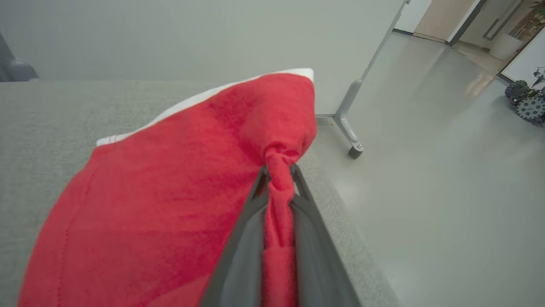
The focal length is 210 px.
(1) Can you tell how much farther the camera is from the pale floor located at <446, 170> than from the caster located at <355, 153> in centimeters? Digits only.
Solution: 14.9
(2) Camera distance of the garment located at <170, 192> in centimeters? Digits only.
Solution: 12.0
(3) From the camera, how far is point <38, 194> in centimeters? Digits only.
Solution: 15.1
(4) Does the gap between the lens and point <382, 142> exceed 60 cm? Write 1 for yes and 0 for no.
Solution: 1
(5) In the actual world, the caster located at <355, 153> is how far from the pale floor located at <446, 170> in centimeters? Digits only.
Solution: 53.2
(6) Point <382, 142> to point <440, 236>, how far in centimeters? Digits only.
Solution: 45.6
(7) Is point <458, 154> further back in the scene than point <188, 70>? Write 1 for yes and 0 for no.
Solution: 1
